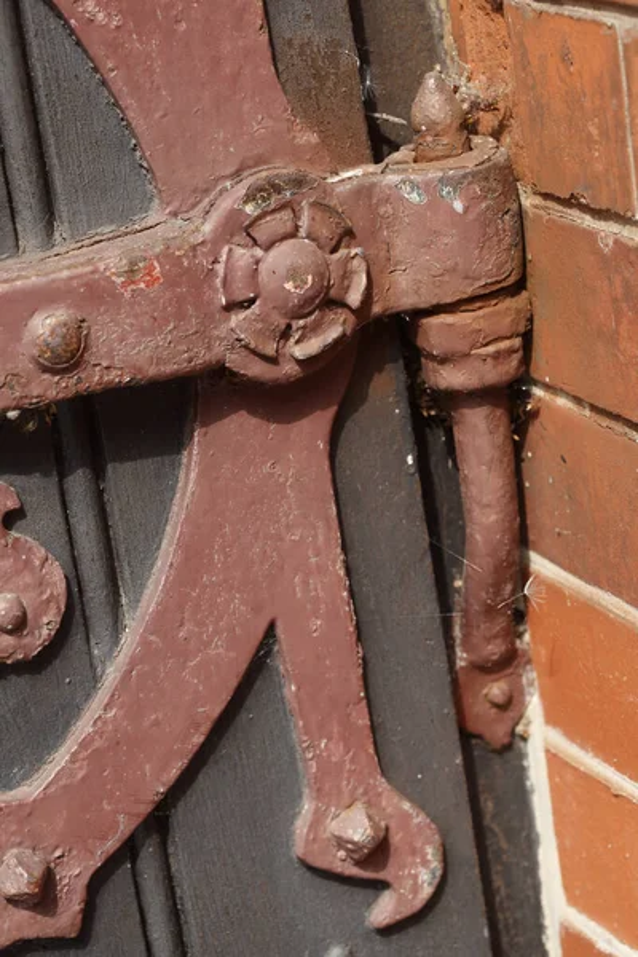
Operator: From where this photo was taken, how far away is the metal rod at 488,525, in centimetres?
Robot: 108.7 cm
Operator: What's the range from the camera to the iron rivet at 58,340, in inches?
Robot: 37.3 in
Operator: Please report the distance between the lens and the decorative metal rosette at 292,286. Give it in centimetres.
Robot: 97.6 cm
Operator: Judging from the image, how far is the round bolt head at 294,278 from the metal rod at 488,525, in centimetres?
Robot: 18.7 cm
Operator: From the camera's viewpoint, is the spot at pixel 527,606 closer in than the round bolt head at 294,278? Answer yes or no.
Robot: no
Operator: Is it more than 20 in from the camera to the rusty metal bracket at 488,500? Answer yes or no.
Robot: yes
